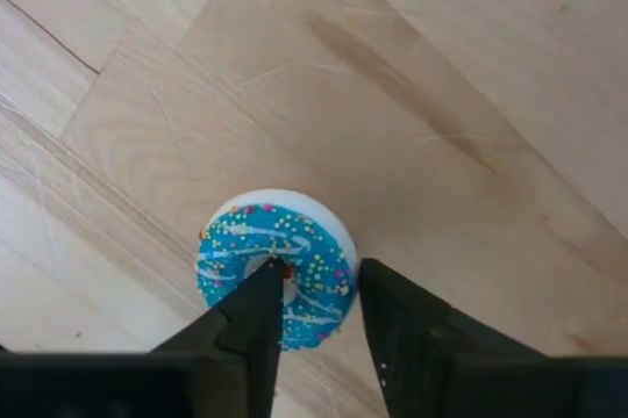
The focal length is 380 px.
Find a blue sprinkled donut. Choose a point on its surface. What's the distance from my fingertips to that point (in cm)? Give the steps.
Where the fingertips would meet: pixel (328, 272), depth ~ 10.9 cm
Blue sprinkled donut: pixel (270, 250), depth ~ 9.5 cm
Forward = object depth - fingertip depth = 9.5 - 10.9 = -1.4 cm
Right of the fingertips ~ -1.6 cm
Down from the fingertips ~ -0.8 cm
Distance = sqrt(forward**2 + right**2 + down**2) = sqrt((-1.4)**2 + (-1.6)**2 + (-0.8)**2) = 2.3 cm
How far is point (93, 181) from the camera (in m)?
0.12
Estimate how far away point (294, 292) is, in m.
0.10
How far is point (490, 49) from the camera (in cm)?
9.9
